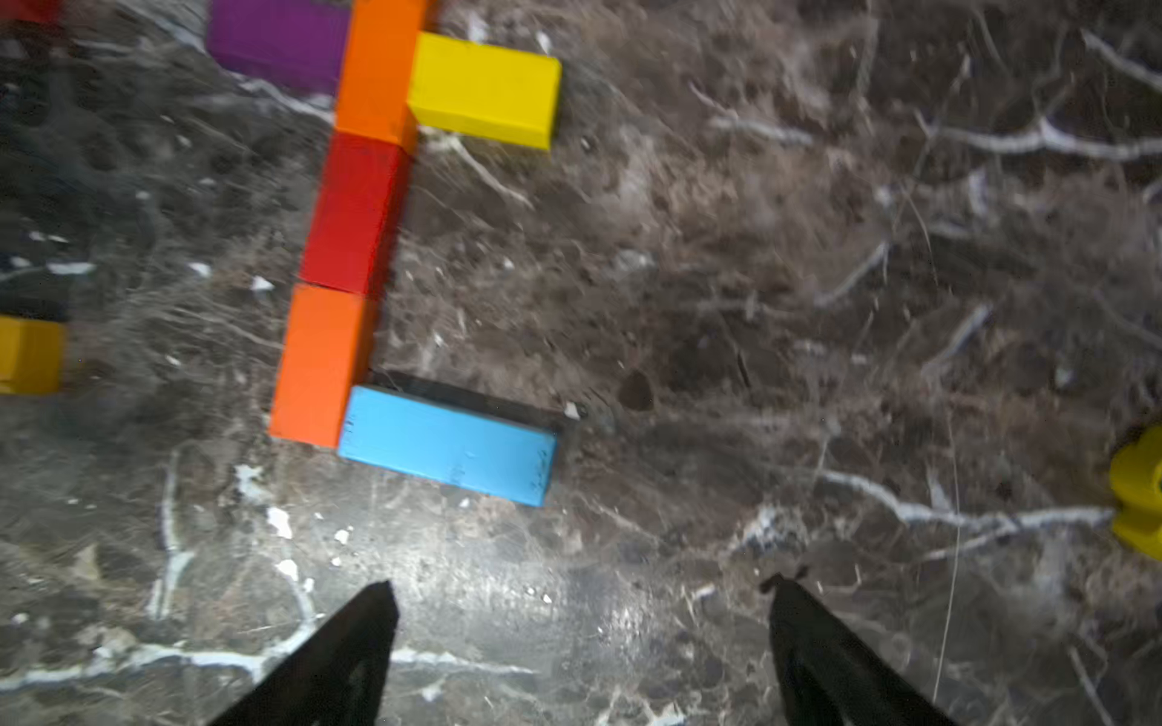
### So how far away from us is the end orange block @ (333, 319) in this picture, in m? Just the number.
0.17

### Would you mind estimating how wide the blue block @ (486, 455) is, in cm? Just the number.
3

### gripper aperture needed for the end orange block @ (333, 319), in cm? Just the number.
3

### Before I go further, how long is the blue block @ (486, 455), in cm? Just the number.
9

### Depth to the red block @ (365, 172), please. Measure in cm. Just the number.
17

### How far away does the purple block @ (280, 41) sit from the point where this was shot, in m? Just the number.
0.17

